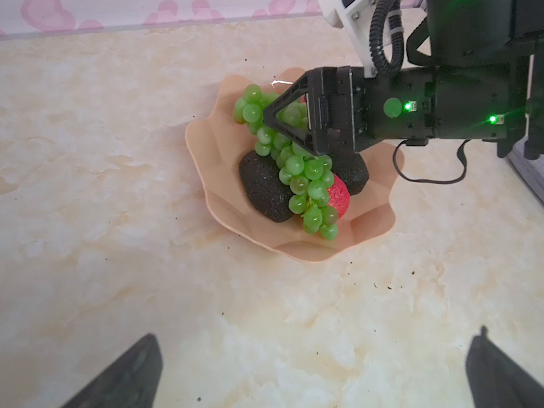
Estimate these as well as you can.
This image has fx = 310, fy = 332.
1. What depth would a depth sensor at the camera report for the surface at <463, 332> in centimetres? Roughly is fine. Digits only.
34
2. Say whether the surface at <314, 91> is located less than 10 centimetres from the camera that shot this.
No.
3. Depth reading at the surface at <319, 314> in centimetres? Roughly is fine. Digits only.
33
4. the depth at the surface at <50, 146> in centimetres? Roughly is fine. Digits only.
38
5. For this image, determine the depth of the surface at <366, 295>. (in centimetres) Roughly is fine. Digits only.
35
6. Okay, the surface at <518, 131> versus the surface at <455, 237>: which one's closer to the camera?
surface at <518, 131>
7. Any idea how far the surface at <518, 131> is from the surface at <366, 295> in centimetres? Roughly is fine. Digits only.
22
